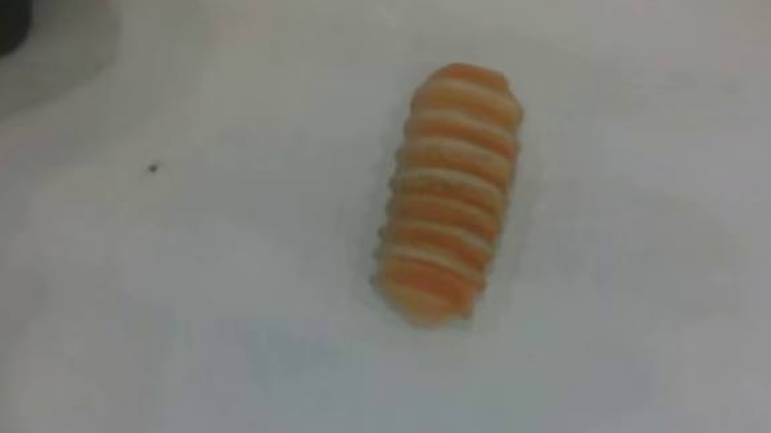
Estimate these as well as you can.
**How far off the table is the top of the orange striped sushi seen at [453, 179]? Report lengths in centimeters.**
Its top is 4.4 centimeters up.

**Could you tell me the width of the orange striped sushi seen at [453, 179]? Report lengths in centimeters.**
I'd estimate 6.2 centimeters.

